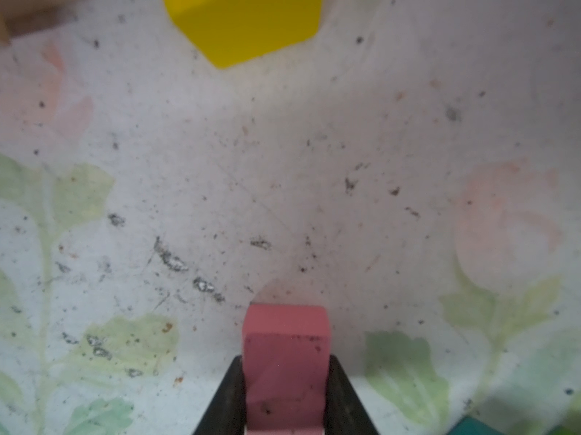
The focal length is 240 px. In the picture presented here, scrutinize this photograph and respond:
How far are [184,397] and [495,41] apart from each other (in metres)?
0.158

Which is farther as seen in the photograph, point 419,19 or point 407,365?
point 407,365

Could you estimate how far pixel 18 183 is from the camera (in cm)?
8.1

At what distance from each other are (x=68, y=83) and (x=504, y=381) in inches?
7.17

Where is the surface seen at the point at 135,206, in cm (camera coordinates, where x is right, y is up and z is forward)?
(-5.3, 0.3, 8.2)

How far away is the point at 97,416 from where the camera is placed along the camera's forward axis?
105mm

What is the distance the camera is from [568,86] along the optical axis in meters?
0.072

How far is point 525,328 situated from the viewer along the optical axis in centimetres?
8.9

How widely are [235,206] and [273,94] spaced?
34mm

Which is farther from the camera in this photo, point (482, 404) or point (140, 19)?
point (482, 404)

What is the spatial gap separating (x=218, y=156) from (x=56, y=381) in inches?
4.68

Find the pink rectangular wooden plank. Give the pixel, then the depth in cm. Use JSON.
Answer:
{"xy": [285, 336], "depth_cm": 7.5}

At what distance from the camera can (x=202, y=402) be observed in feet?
0.332

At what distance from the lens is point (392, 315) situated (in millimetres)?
89

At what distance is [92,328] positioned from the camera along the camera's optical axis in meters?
0.094

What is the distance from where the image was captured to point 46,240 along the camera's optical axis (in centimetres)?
8.6

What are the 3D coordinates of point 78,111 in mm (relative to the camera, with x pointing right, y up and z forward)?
(-66, 31, 76)
